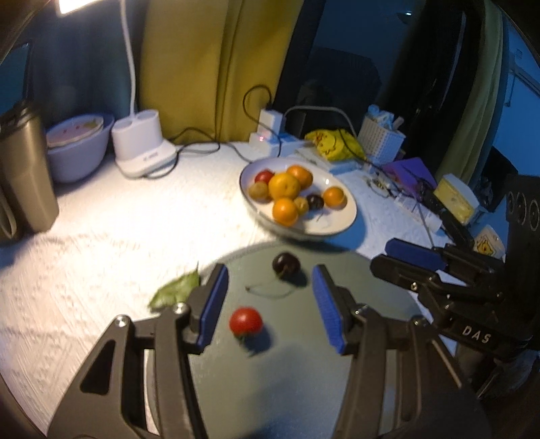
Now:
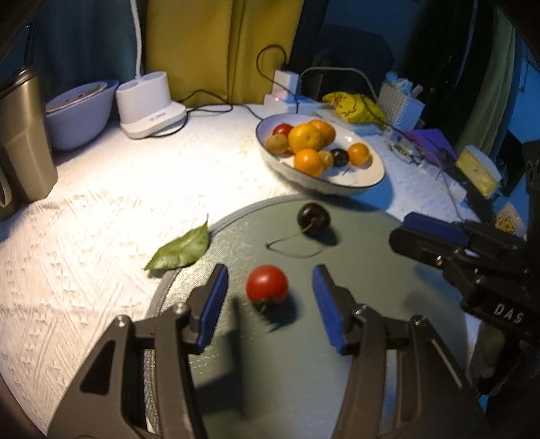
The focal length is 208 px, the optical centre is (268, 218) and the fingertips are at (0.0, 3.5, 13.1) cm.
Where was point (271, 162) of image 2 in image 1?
[252, 211]
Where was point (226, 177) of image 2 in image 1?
[213, 224]
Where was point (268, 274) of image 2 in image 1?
[246, 314]
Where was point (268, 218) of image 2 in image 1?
[248, 265]
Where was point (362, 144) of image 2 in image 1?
[338, 187]
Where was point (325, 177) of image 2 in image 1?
[300, 222]
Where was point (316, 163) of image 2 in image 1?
[292, 213]
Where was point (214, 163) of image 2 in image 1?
[202, 209]
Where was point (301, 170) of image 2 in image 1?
[278, 220]
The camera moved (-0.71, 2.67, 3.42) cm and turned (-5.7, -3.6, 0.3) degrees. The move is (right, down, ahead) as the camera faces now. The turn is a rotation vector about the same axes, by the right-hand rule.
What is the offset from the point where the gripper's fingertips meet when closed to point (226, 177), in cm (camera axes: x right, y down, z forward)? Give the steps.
In image 1: (213, 224)
Lens distortion: small
Without the rotation = (213, 224) rotated by (5.7, 3.6, -0.3) degrees = (227, 204)
Disparity in y = 204 - 177 = 27 px
Pixels from centre = 204 - 218 = -14 px
Depth = (focal length * move down - pixels from centre * move ahead) / disparity = (208 * 2.67 - (-14) * 3.42) / 27 = (555.36 - (-47.88)) / 27 = 603.24 / 27 = 22.3 cm
Right of the camera = (x - centre x) * depth / focal length = (226 - 268) * 22.3 / 208 = -4.5 cm
Down from the camera = (y - centre y) * depth / focal length = (177 - 218) * 22.3 / 208 = -4.4 cm
From the fingertips = (right, down, depth) - fingertips = (-4.5, -4.4, 22.3) - (0.0, 3.5, 13.1) = (-4.5, -7.9, 9.2) cm
Between the fingers? no
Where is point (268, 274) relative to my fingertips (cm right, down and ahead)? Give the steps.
In image 1: (246, 314)
Lens distortion: too large to triangulate
Depth by eye ≈ 12.1 cm
Right of the camera = (x - centre x) * depth / focal length = (268 - 268) * 12.1 / 208 = 0.0 cm
Down from the camera = (y - centre y) * depth / focal length = (274 - 218) * 12.1 / 208 = 3.3 cm
From the fingertips = (right, down, depth) - fingertips = (0.0, 3.3, 12.1) - (0.0, 3.5, 13.1) = (0.0, -0.2, -1.0) cm
Between the fingers? yes
